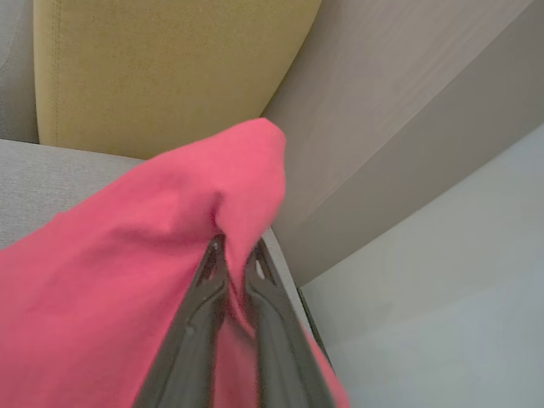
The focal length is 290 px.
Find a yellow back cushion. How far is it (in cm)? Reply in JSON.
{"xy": [150, 61], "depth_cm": 31.9}
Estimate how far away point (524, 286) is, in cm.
29.7
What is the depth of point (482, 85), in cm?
24.6
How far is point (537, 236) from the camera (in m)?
0.290
